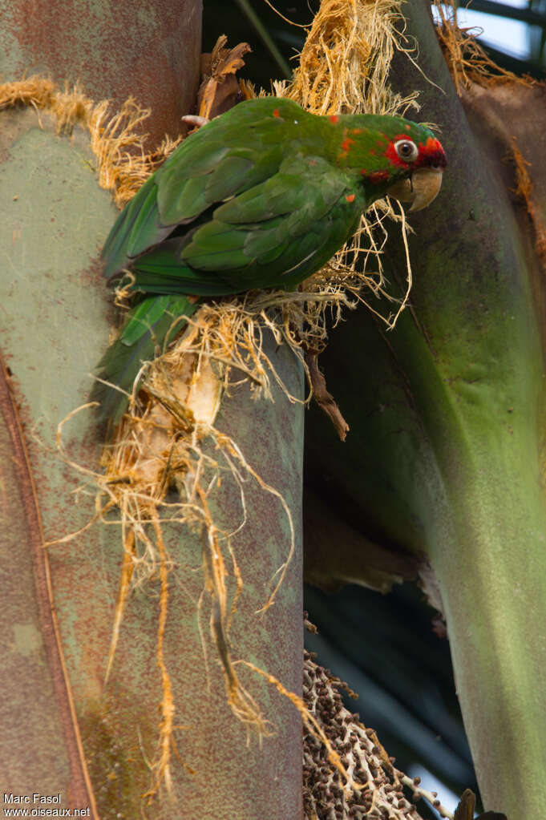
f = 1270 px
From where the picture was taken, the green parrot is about 0.783 meters away.
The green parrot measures 0.114 meters across.
